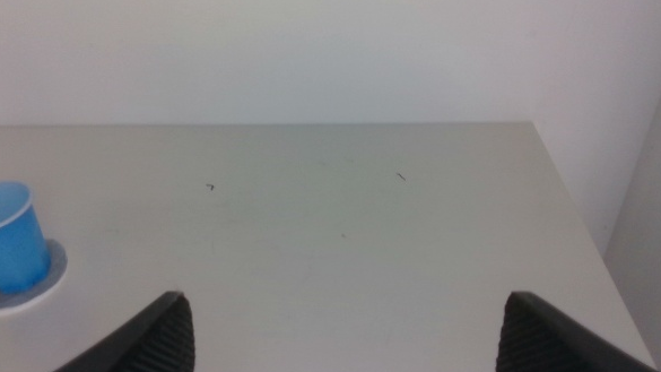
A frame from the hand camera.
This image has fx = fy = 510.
Prompt: Tell me which of the spot at pixel (110, 89) and the spot at pixel (27, 176) is more distant from the lens. Reply in plain English.
Response: Depth comparison of the spot at pixel (110, 89) and the spot at pixel (27, 176): the farther is the spot at pixel (110, 89).

Prompt: Give the depth of the spot at pixel (0, 163) relative to the camera. Reply in plain English.
Response: The camera is separated from the spot at pixel (0, 163) by 0.569 metres.

Prompt: camera to the spot at pixel (449, 276) distance pls
Reply in plain English.
Response: The distance between the camera and the spot at pixel (449, 276) comes out to 0.448 metres.

Prompt: How far back from the lens is the spot at pixel (319, 152)? Reply in plain English.
Response: Seen from the camera, the spot at pixel (319, 152) lies at a depth of 0.614 metres.

Prompt: The spot at pixel (438, 174): less than 1 metre from camera?
Response: Yes

